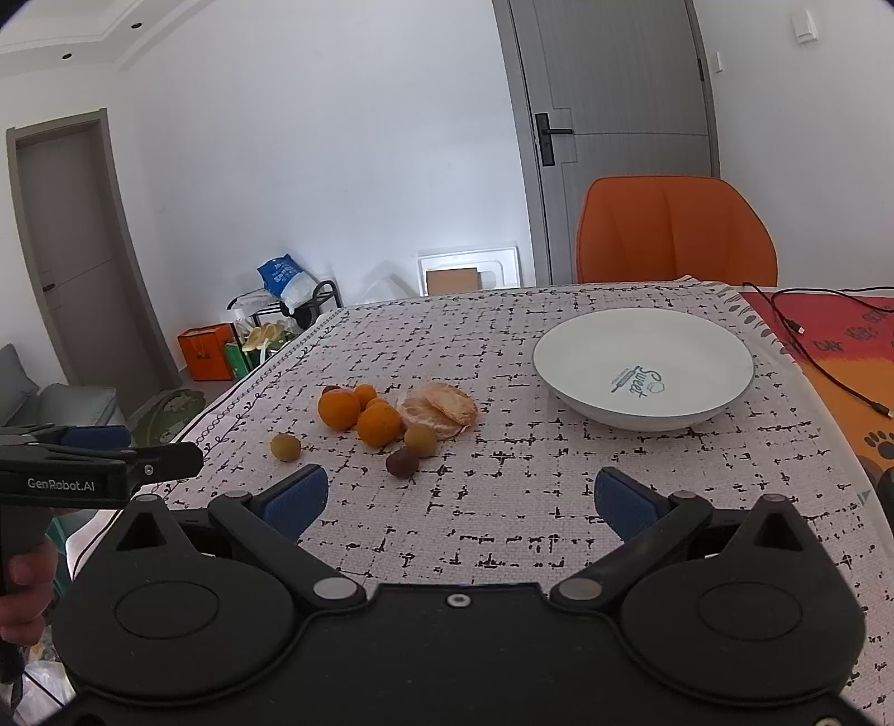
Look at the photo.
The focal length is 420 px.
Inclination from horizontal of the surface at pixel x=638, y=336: 34°
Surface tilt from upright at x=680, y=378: 85°
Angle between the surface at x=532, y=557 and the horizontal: 0°
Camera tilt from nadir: 63°
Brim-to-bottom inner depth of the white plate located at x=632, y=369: 3.3 cm
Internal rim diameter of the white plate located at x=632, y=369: 19.1 cm
